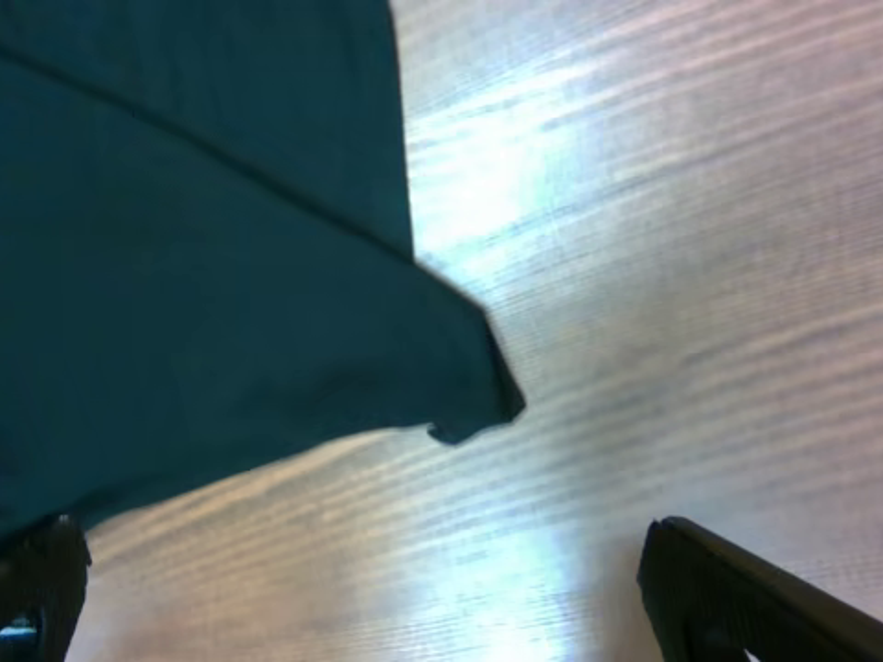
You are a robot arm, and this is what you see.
1. How far ahead, along the approach direction, is the black garment at [113, 304] from the gripper fingers, in cm?
29
2. How far to the left or right of where the gripper is pointing is the black garment at [113, 304], in cm? Use signs: + is right.
-17
